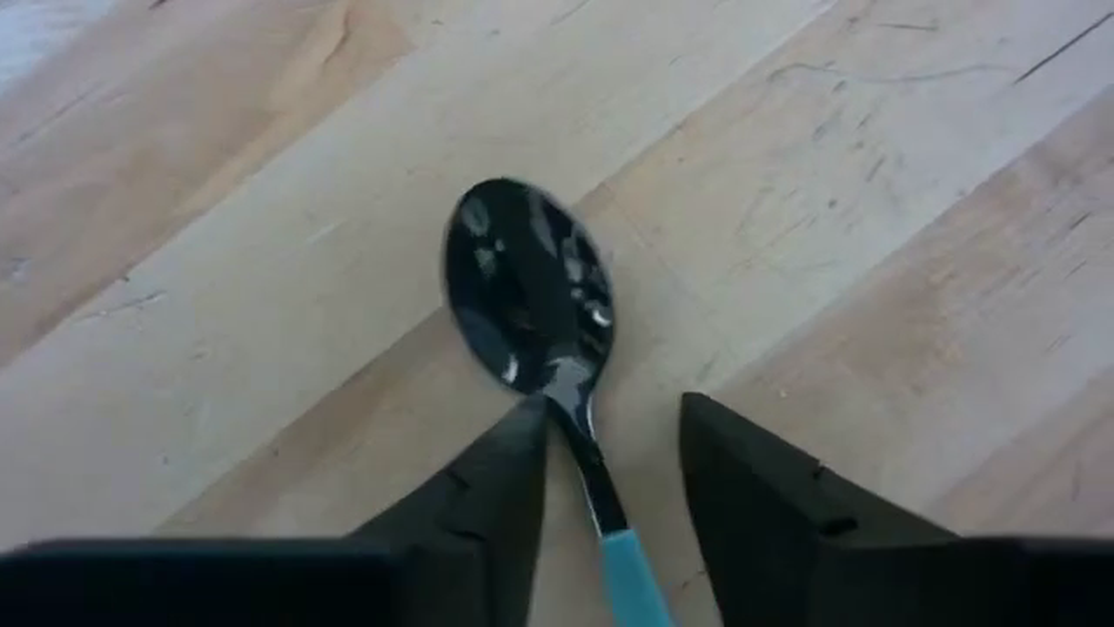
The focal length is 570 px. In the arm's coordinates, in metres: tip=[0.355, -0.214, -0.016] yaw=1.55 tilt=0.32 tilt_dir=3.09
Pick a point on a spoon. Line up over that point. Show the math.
Spoon: at (530, 305)
Spot straight below the gripper: (614, 417)
Gap right in the picture ≈ -0.015 m
Gap up in the picture ≈ 0.022 m
Picture right, in the arm's axes = (cos(yaw), sin(yaw)) = (cos(1.55), sin(1.55)) = (0.021, 1.000)
Picture up, in the arm's axes = (-sin(yaw), cos(yaw)) = (-1.000, 0.021)
Move = gap right * picture right + gap up * picture up = -0.015 * (0.021, 1.000) + 0.022 * (-1.000, 0.021) = (-0.022, -0.015) m
Target = tip + move = (0.355, -0.214) + (-0.022, -0.015) = (0.333, -0.229) m
Distance to move = sqrt((-0.022)^2 + (-0.015)^2) = 0.027 m
Already lined up (within 0.02 m)? 0.027 >= 0.02, so no
